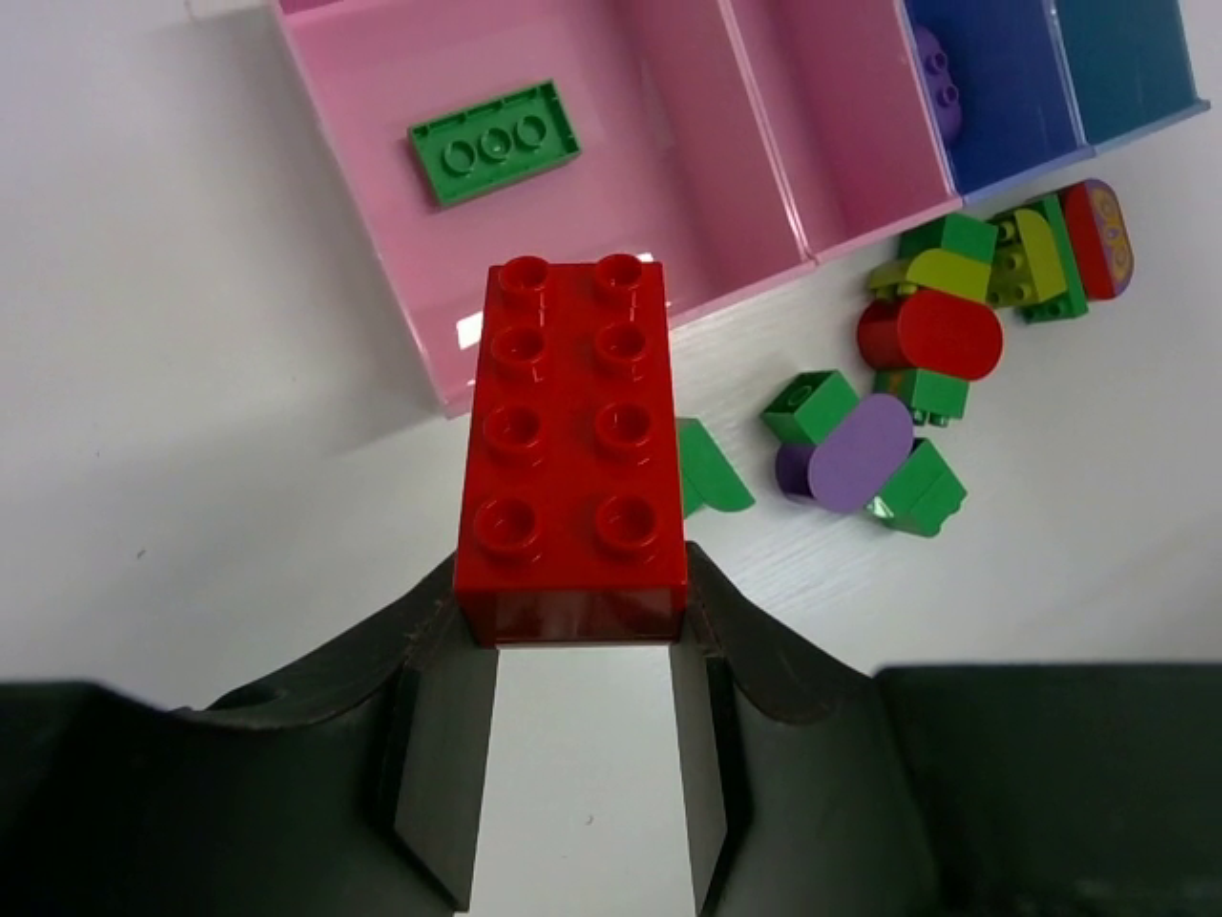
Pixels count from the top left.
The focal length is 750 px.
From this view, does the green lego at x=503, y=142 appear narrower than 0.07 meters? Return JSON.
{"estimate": true}

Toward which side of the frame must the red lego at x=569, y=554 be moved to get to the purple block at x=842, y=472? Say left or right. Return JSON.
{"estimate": "right"}

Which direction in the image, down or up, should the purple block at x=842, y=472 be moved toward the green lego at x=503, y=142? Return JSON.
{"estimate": "up"}

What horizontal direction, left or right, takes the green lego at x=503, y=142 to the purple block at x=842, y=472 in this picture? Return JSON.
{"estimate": "right"}

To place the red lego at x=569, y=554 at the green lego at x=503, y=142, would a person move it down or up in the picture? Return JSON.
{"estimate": "up"}

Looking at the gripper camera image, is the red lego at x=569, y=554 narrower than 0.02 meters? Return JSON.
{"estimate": false}

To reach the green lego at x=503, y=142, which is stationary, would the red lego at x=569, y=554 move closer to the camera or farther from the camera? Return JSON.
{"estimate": "farther"}

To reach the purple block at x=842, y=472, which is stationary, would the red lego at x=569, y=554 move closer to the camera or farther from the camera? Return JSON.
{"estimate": "farther"}

